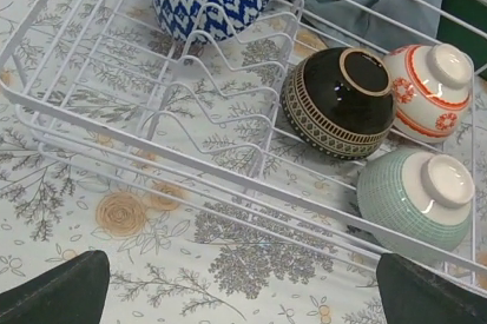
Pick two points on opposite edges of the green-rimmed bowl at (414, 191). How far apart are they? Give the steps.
Actual size ≈ 9.7 cm
Edges: (362, 172), (470, 211)
Apparent size = √((470 − 362)² + (211 − 172)²) = 115 px
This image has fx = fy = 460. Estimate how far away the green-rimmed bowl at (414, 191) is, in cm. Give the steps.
Distance = focal length × actual size ÷ apparent size = 460 × 9.7 ÷ 115 = 38.8 cm
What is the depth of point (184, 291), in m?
0.363
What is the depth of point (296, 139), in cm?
45.6
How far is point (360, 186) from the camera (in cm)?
41.6
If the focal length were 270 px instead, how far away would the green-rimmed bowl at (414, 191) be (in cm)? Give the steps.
Distance = focal length × actual size ÷ apparent size = 270 × 9.7 ÷ 115 = 22.8 cm
